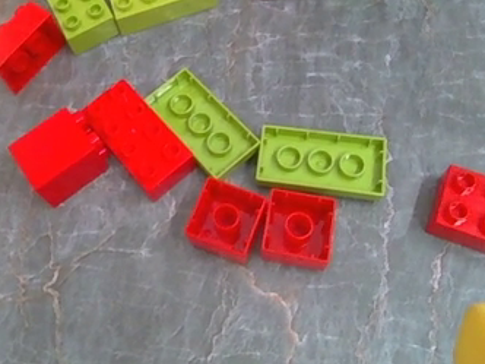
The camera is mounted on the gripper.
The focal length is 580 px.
Q1. To stack the small red lego near (25,44) on top of the green lego near (216,136), which way across the picture must the small red lego near (25,44) be moved, right or left?
[1] left
[2] right
A1. 2

Q2. If the small red lego near (25,44) got shoved away from the green lego near (216,136), would it move to the right from the camera's view?
[1] no
[2] yes
A2. 1

